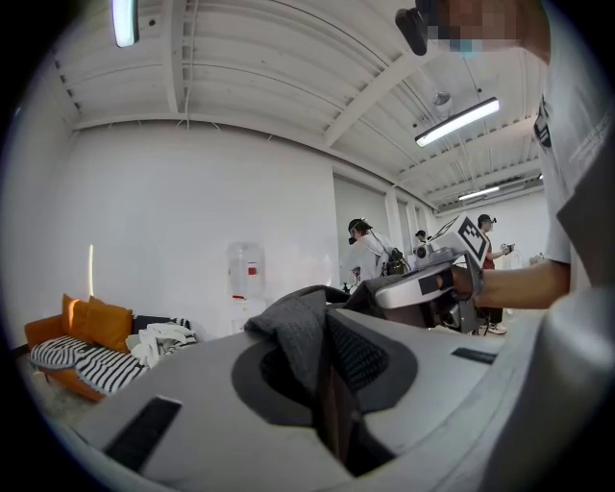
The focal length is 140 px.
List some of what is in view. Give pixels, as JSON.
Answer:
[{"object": "grey backpack", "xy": [293, 336]}]

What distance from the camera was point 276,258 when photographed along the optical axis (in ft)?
4.602

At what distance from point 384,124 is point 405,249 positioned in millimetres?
2480

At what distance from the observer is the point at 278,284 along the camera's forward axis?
4.471ft

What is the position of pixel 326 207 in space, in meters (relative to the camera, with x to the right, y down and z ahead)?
(0.156, -0.438, 1.840)

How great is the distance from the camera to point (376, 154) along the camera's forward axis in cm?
209.2

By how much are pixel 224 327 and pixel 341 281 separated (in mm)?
1363

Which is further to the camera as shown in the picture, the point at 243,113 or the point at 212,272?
the point at 243,113

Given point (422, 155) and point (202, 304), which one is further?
point (422, 155)

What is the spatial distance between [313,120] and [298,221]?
1.280 metres

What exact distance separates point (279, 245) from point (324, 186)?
3.334ft

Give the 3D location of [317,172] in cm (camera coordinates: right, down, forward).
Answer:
(4.6, -93.2, 186.5)

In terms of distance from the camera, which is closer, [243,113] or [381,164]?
[243,113]

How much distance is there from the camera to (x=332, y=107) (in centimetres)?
128.7

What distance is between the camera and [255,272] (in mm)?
1063

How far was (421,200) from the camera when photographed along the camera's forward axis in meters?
3.461

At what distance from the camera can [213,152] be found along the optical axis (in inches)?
47.86

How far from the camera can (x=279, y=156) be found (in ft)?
5.260
